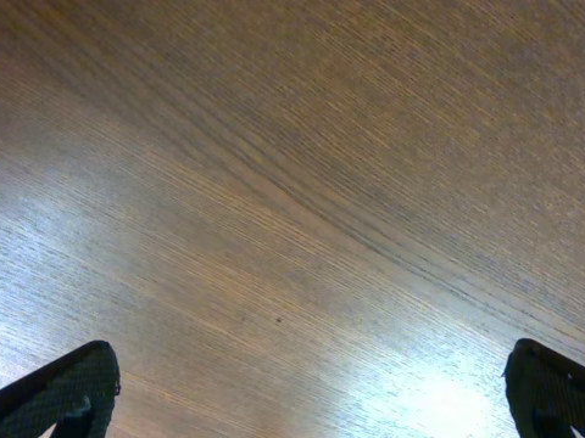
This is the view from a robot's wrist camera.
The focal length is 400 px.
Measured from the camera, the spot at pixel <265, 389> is 11.5 in away.
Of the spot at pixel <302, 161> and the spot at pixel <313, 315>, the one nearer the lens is the spot at pixel <302, 161>.
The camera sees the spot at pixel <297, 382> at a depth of 11.3 in.
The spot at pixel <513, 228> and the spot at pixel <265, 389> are 8.1 in apart.
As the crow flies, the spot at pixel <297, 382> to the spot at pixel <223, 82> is 8.3 in.
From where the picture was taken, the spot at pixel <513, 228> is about 9.3 in away.
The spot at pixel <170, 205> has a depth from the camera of 9.7 in.
